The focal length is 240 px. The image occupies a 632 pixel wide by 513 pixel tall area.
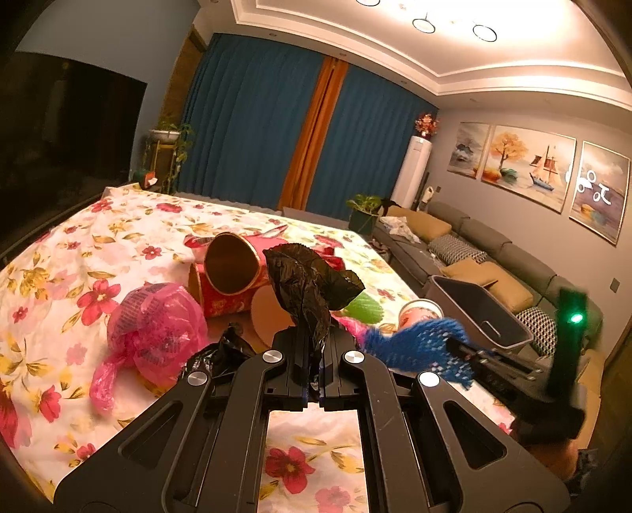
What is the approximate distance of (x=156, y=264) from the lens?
0.318 m

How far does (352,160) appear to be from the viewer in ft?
10.645

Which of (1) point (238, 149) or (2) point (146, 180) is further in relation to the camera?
(1) point (238, 149)

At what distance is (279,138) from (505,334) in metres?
3.198

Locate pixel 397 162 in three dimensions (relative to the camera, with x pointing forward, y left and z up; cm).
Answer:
(334.8, -128.6, 136.6)

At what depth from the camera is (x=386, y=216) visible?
2.916 meters

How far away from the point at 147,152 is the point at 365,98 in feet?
9.430

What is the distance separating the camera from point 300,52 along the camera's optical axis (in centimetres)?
245.7

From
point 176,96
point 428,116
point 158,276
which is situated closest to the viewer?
point 158,276

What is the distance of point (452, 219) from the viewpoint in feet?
8.204

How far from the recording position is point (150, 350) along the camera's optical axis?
0.492 feet

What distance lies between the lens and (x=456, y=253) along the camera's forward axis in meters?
2.040

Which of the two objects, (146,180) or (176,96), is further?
(176,96)

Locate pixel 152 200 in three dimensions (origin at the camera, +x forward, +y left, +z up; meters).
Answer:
(0.541, 0.438, 0.139)

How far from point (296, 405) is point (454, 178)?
11.364 ft

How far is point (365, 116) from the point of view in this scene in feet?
9.851

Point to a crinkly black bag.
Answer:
(308,280)

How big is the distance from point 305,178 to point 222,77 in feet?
6.205
